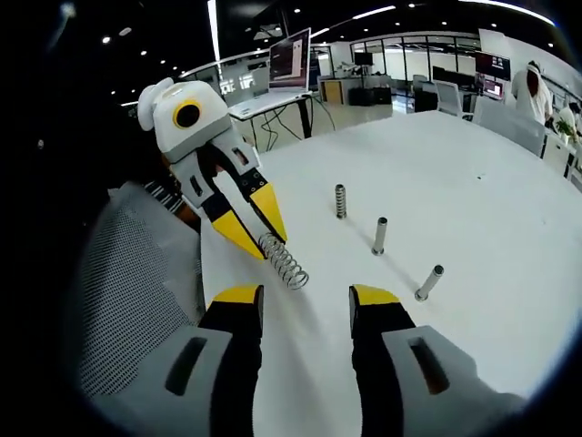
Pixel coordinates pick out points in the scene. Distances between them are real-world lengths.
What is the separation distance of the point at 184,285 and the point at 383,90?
490.9 cm

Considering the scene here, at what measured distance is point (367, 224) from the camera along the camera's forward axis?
29.6 cm

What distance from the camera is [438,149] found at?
0.473m

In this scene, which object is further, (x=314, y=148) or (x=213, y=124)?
(x=314, y=148)

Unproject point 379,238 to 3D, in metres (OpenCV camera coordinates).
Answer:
(0.103, 0.037, 0.226)

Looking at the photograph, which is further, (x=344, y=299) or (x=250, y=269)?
(x=250, y=269)

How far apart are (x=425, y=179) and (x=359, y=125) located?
0.426m

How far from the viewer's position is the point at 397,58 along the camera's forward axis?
10.953 ft

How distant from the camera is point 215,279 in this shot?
0.253 meters

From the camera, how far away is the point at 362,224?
0.298 meters

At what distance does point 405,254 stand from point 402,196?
147mm

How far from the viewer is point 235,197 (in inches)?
17.23

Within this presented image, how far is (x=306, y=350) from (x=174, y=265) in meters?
0.219

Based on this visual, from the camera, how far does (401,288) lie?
0.195m

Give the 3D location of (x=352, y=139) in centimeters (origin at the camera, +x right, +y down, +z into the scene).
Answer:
(17.8, -22.7, 58.8)

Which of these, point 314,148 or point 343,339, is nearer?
point 343,339

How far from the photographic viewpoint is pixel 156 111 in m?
0.112

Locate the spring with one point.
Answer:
(281, 260)
